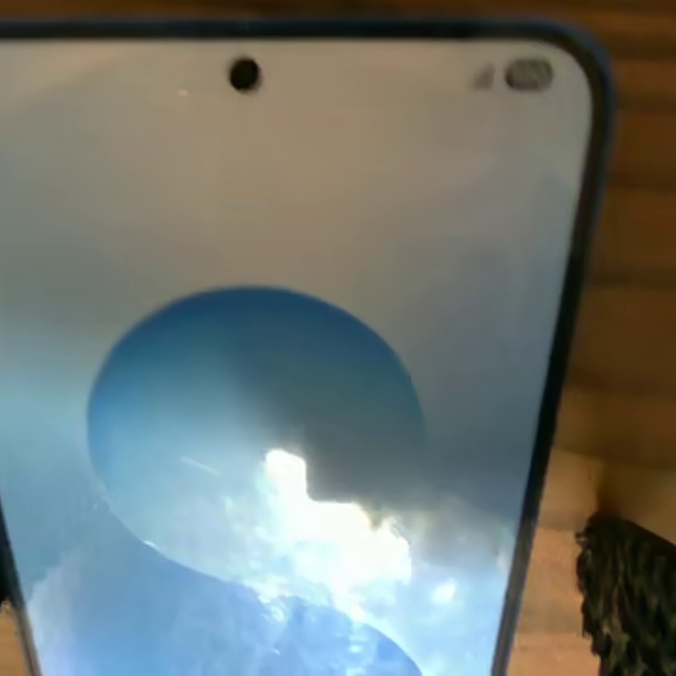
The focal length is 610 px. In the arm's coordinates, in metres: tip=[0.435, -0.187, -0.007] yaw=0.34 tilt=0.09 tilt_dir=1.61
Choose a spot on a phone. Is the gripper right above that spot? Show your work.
Phone: pixel (256, 213)
Where the gripper would land: (289, 554)
Gap right in the image ~ -0.004 m
Gap up in the image ~ 0.054 m
Image right, in the arm's axes = (cos(yaw), sin(yaw)) = (cos(0.34), sin(0.34)) = (0.943, 0.333)
Image up, in the arm's axes = (-sin(yaw), cos(yaw)) = (-0.333, 0.943)
Move = gap right * image right + gap up * image up = -0.004 * (0.943, 0.333) + 0.054 * (-0.333, 0.943) = (-0.022, 0.050) m
Target = tip + move = (0.435, -0.187) + (-0.022, 0.050) = (0.413, -0.137) m
Length of the move = sqrt((-0.022)**2 + 0.050**2) = 0.055 m
Lined up (within 0.02 m)? 0.055 >= 0.02, so no
